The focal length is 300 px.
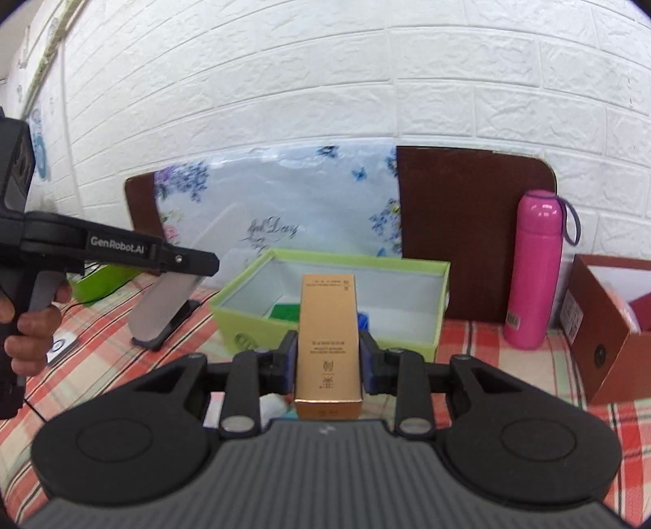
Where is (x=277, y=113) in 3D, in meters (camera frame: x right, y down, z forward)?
(-0.073, -0.226, 0.415)

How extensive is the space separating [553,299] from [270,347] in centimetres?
36.0

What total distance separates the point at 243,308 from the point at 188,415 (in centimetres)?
38.3

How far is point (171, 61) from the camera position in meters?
0.433

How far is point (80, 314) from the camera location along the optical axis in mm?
528

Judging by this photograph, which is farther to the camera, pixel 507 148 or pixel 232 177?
pixel 232 177

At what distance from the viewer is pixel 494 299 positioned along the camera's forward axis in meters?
0.383

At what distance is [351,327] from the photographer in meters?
0.135

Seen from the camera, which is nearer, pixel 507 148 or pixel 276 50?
pixel 507 148

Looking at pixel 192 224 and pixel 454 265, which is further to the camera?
pixel 192 224

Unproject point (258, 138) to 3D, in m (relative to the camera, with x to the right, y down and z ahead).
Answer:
(-0.107, -0.199, 0.445)

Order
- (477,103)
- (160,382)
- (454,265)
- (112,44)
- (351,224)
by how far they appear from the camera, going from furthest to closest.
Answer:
(112,44), (351,224), (454,265), (477,103), (160,382)

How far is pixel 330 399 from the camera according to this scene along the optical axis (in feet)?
0.359

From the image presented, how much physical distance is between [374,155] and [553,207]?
23.0 centimetres

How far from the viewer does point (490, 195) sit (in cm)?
33.3

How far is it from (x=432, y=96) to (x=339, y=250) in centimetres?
25.5

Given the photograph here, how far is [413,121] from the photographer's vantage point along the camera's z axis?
0.351 m

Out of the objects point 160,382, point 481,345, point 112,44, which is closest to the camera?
point 160,382

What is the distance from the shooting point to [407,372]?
0.267 feet

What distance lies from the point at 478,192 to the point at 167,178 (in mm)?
548

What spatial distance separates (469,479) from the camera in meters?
0.038

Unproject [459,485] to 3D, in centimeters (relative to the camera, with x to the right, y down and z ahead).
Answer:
(2.3, 3.8, 3.7)

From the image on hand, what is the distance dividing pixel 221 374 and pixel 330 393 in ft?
0.151
